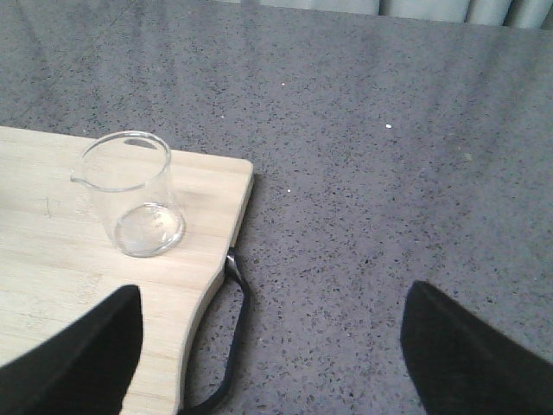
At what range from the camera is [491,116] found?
40.4 centimetres

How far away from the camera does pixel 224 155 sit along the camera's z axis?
0.353 m

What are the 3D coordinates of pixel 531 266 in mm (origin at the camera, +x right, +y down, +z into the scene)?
(166, 45, 281)

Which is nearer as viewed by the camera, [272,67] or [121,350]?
[121,350]

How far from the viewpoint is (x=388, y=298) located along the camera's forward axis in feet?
0.857

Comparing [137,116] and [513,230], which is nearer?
[513,230]

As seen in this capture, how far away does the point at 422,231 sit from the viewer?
30.0cm

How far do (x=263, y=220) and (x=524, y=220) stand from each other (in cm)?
19.0

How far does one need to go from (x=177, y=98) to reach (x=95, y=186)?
21.0cm

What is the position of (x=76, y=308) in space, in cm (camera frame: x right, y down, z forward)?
(-11.0, 6.0, 23.2)

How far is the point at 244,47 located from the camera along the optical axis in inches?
19.28

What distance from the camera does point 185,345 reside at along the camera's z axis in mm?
219

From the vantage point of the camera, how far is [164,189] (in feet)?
0.777

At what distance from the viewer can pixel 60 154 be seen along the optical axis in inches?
12.68

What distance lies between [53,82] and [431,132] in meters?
0.367

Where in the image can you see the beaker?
(130, 194)

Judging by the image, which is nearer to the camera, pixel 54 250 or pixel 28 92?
pixel 54 250

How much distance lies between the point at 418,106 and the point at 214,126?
19.7 cm

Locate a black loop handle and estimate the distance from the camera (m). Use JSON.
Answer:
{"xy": [232, 347], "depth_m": 0.225}
